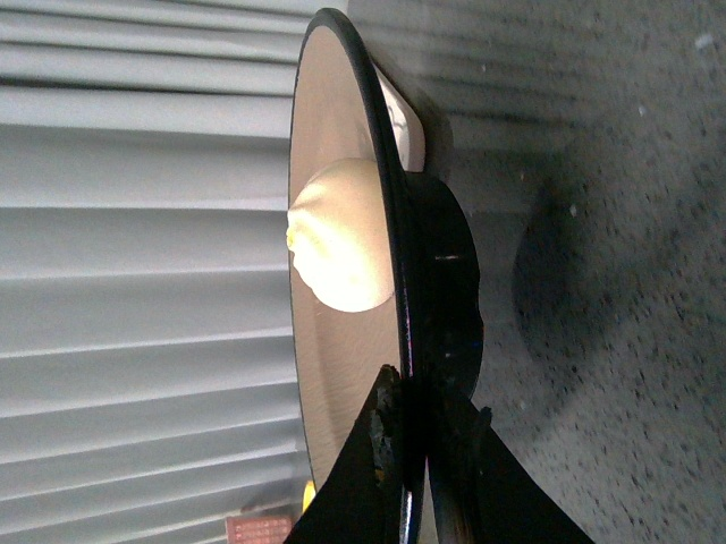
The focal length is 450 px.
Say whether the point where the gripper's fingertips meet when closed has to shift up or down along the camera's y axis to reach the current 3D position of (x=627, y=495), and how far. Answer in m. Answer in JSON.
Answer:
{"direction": "down", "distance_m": 0.052}

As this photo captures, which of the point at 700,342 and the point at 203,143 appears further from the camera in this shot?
the point at 203,143

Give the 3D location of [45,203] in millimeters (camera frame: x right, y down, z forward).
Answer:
(-385, -90, 542)

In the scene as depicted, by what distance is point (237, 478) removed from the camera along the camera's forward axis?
43.57 inches

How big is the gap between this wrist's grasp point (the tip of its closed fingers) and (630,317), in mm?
96

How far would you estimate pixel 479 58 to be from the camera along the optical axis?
0.787 ft

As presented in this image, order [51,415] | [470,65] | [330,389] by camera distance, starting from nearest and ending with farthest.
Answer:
1. [330,389]
2. [470,65]
3. [51,415]

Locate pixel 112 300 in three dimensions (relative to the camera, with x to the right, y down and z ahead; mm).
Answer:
(-394, 37, 707)

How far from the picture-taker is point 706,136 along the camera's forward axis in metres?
0.124

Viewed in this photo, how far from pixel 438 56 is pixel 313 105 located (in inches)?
5.08

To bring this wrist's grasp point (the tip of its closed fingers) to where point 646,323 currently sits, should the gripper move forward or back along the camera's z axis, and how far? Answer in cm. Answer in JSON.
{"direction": "forward", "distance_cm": 4.4}

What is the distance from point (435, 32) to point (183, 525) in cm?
129.5

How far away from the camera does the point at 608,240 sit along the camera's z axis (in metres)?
0.158

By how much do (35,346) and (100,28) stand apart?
0.474m

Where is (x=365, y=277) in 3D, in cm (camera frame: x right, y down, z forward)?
(0.1, 0.0, 15.2)

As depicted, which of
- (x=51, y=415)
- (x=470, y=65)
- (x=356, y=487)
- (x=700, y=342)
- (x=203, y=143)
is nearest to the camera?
(x=356, y=487)

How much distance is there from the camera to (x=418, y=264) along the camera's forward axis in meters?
0.090

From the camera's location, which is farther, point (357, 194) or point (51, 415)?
point (51, 415)

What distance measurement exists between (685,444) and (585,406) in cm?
4.0

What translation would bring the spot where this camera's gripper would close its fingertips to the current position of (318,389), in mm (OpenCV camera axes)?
(-32, 37, 139)

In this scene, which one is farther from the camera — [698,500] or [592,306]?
[592,306]

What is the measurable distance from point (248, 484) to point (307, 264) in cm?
115.1

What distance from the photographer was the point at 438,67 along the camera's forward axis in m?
0.290

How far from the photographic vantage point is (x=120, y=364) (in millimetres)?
769

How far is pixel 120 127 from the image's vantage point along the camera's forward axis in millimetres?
529

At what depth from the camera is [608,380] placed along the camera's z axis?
0.524 ft

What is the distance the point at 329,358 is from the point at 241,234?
1.604ft
